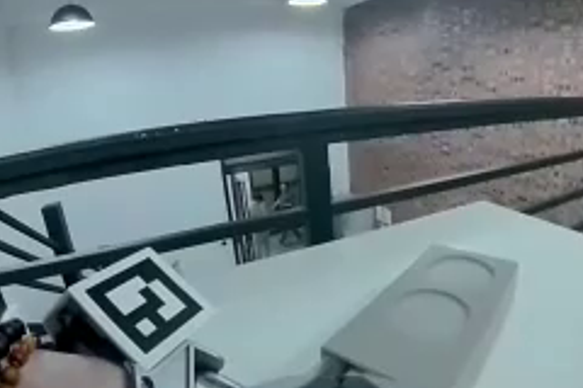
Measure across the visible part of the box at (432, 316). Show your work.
Real span ≈ 12.0 cm
Edge pixels: (382, 291), (491, 345)
Apparent span = √((491 - 382)² + (345 - 291)²) = 122 px
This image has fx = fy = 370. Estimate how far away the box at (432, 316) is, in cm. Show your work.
Depth = focal length · real span / apparent span = 370 · 12.0 / 122 = 36.4 cm
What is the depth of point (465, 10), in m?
3.963
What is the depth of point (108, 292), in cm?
21.3
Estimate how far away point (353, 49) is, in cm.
638.3
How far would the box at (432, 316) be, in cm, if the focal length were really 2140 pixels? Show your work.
Depth = focal length · real span / apparent span = 2140 · 12.0 / 122 = 210.5 cm
